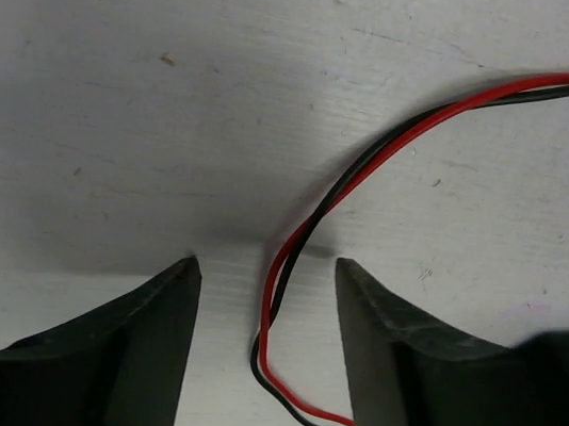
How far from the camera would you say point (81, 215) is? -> 13.0 centimeters
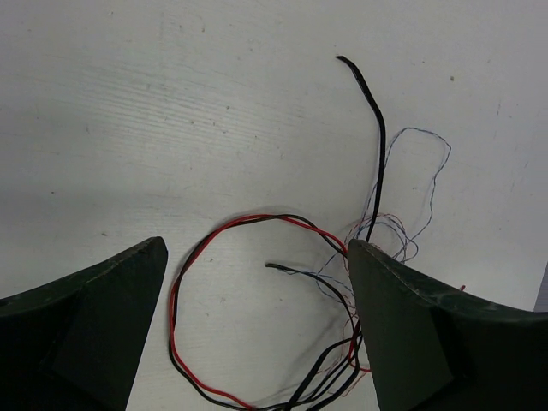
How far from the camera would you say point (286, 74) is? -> 31.0 centimeters
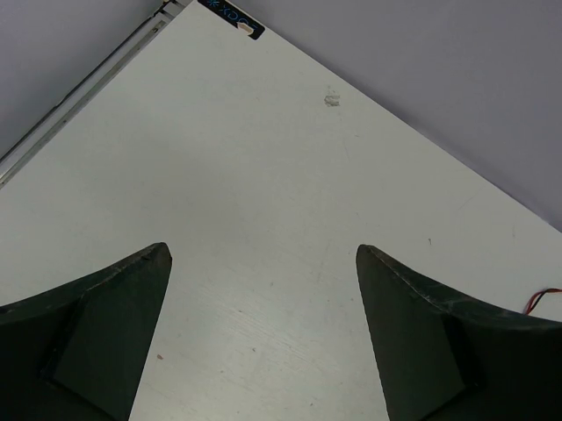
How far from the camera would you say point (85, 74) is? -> 48.5 centimeters
